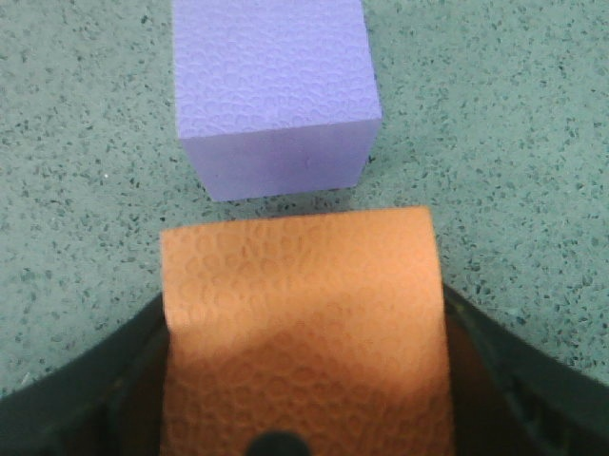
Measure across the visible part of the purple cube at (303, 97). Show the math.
True span: about 6.0 cm
Edges: (175, 101), (377, 95)
Span in the image = sqrt((377 - 175)^2 + (101 - 95)^2) = 202 px
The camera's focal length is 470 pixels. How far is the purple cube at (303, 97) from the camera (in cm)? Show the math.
Depth = focal length * true span / span in the image = 470 * 6.0 / 202 = 14.0 cm
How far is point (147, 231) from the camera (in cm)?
18.6
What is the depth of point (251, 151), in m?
0.147
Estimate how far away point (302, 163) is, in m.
0.161
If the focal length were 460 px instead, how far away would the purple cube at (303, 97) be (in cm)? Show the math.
Depth = focal length * true span / span in the image = 460 * 6.0 / 202 = 13.7 cm
